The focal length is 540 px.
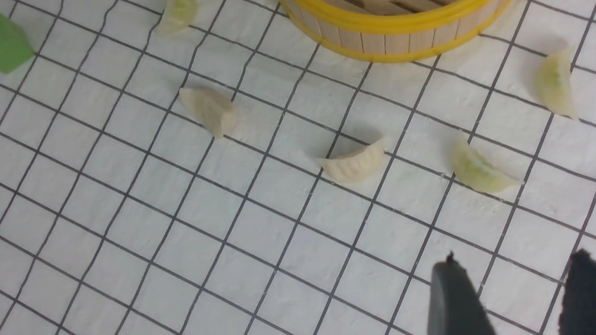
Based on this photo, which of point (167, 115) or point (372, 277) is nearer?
point (372, 277)

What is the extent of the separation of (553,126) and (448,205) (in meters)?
0.099

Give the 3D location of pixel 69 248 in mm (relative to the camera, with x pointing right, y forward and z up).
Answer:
(-195, 461, -69)

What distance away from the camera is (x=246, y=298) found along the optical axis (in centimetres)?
42.3

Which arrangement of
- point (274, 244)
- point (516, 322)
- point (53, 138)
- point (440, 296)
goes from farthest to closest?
point (53, 138), point (274, 244), point (516, 322), point (440, 296)

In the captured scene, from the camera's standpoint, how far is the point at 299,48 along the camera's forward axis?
18.16 inches

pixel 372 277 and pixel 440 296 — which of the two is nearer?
pixel 440 296

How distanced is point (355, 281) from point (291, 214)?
0.073 metres

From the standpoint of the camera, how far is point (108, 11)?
504 mm

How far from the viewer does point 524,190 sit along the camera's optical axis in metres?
0.402

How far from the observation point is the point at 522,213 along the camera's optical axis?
0.398 meters

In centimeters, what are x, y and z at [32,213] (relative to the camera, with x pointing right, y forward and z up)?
(-23.2, 47.5, -4.0)

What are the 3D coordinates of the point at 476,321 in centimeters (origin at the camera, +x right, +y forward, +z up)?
(3.0, 9.0, -2.6)

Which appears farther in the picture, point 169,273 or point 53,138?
point 53,138

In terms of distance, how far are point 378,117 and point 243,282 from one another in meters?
0.171

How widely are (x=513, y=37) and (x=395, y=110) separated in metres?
0.110

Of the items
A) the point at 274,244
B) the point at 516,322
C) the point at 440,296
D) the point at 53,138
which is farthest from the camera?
the point at 53,138

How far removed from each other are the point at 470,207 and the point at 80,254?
12.65 inches

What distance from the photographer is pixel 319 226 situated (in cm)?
42.5

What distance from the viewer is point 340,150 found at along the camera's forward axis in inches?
17.13

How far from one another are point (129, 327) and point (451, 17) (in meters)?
0.344

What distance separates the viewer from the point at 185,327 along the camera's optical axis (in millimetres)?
427

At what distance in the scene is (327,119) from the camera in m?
0.441
